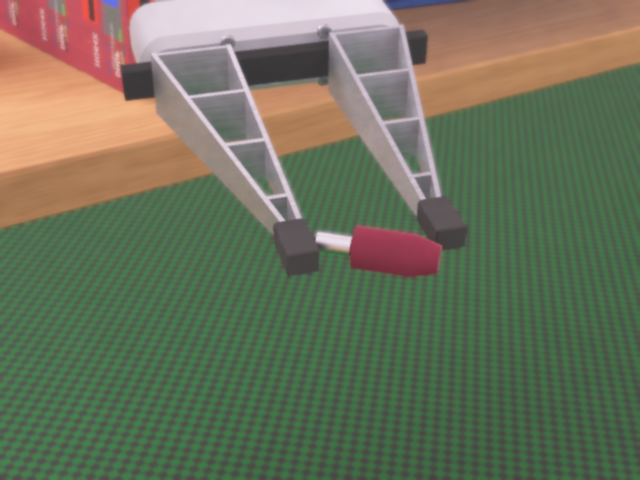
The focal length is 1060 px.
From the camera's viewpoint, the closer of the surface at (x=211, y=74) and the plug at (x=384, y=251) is the plug at (x=384, y=251).
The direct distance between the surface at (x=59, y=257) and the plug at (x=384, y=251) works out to 82 in.
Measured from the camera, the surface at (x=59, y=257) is 89 in away.
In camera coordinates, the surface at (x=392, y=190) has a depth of 103 in.
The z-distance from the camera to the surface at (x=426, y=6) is 33 in.
